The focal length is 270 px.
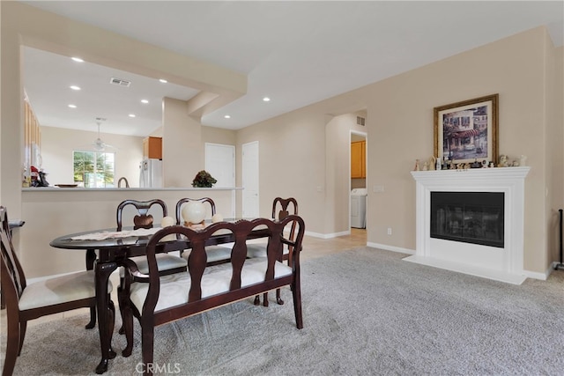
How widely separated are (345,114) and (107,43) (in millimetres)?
4383

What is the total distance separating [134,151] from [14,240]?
257 inches

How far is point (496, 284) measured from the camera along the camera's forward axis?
2.76 metres

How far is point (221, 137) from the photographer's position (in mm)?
7613

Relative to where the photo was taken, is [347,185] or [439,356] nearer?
[439,356]

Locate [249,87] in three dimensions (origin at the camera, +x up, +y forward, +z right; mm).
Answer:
(1736, 4613, -556)

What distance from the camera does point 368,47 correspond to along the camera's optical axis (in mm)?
3312

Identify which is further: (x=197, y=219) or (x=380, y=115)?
(x=380, y=115)

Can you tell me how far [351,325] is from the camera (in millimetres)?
1996

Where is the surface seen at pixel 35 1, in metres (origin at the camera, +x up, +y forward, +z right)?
(1.71, 2.45, -2.26)

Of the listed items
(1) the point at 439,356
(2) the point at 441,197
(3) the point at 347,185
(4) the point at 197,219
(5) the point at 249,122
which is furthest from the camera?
(5) the point at 249,122

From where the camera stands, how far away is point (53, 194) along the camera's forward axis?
2959 millimetres

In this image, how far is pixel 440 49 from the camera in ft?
11.2

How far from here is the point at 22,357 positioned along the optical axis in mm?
1627

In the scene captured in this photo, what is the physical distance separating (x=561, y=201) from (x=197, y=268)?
4462 millimetres

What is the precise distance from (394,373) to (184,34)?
3.58 metres

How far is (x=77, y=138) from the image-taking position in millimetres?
7754

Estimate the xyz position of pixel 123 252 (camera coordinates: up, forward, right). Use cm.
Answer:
(-41, 169, -100)

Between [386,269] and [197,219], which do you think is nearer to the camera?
[197,219]

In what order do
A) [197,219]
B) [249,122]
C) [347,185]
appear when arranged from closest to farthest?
[197,219]
[347,185]
[249,122]

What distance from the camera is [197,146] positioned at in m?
5.30

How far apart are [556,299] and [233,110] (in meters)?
5.77

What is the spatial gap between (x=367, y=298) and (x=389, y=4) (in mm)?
2778
